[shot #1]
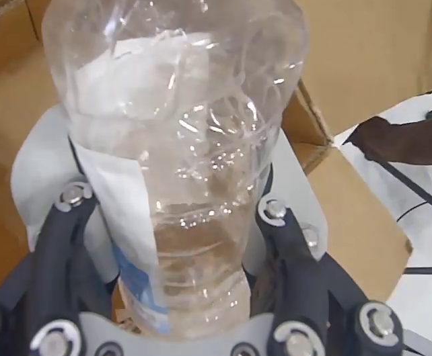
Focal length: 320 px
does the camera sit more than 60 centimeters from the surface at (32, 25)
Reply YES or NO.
NO
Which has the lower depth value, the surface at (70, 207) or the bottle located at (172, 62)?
Going with the bottle located at (172, 62).
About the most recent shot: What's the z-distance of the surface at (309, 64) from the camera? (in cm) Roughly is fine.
That's 27 centimeters.
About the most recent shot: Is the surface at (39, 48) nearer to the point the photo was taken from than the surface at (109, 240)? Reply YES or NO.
NO
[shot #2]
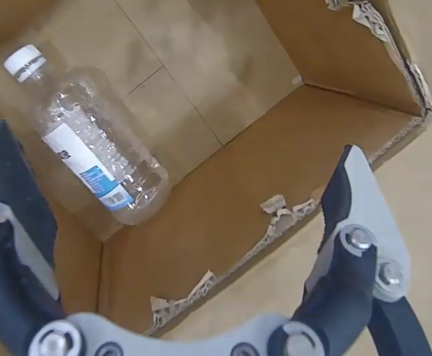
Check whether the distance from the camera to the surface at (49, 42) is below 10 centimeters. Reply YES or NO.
NO
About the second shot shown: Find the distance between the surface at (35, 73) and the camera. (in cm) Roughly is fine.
The camera is 28 centimeters from the surface at (35, 73).
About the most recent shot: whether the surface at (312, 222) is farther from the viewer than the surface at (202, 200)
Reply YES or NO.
NO
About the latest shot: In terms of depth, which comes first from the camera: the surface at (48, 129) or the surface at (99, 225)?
Pretty sure it's the surface at (48, 129).
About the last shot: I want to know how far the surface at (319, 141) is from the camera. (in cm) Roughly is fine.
Approximately 27 centimeters.
